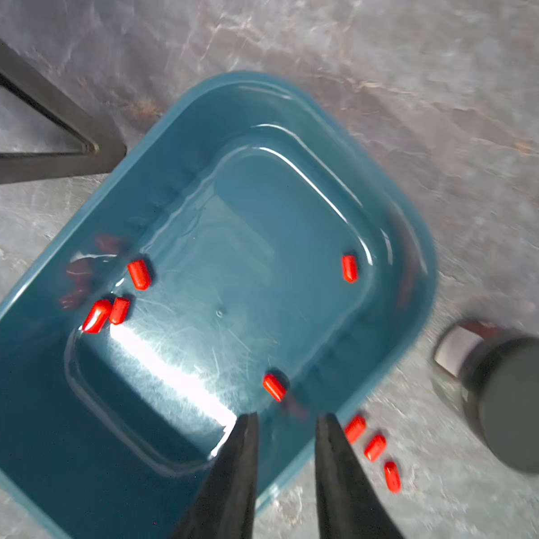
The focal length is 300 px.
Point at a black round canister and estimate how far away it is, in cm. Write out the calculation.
Pixel: (536, 402)
Edge pixels: (492, 453), (537, 336)
Apparent span = sqrt((537 - 492)^2 + (453 - 336)^2) = 125 px
Actual span: about 6.4 cm
Distance from the camera = focal length * actual span / apparent span = 300 * 6.4 / 125 = 15.4 cm
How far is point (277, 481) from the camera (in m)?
0.154
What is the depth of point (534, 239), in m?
0.215
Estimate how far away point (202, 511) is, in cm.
6.0
